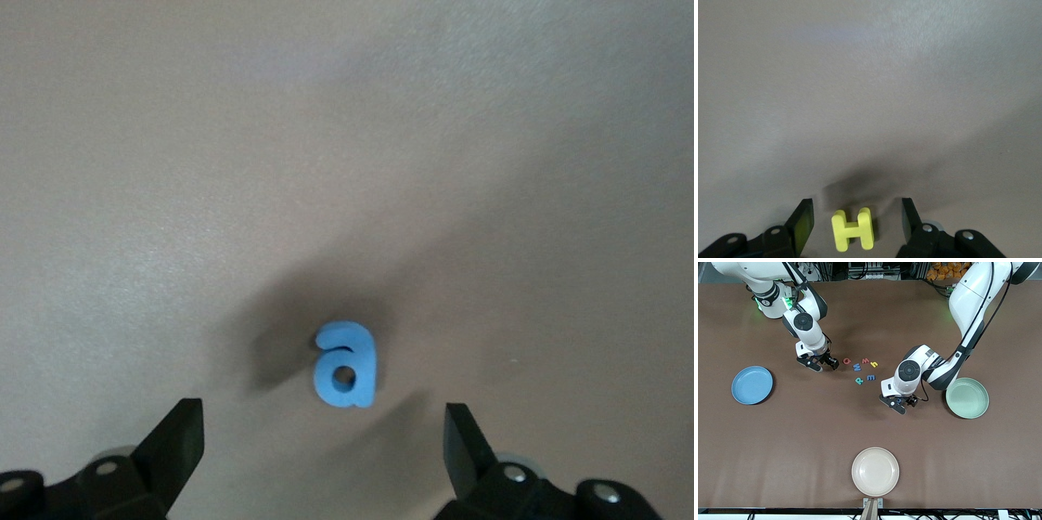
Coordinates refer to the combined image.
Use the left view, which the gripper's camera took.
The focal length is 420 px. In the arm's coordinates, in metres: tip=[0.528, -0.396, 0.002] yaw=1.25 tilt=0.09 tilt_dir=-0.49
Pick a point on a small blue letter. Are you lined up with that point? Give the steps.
Small blue letter: at (346, 365)
Where the gripper would land: (325, 410)
Gap right in the picture ≈ 0.010 m
Gap up in the picture ≈ 0.021 m
Picture right, in the arm's axes = (cos(yaw), sin(yaw)) = (cos(1.25), sin(1.25)) = (0.315, 0.949)
Picture up, in the arm's axes = (-sin(yaw), cos(yaw)) = (-0.949, 0.315)
Move = gap right × picture right + gap up × picture up = 0.010 × (0.315, 0.949) + 0.021 × (-0.949, 0.315) = (-0.017, 0.016) m
New position = tip + move = (0.528, -0.396) + (-0.017, 0.016) = (0.511, -0.380) m
Length of the move = √((-0.017)² + 0.016²) = 0.023 m
Lined up (within 0.02 m)? 0.023 ≥ 0.02, so no
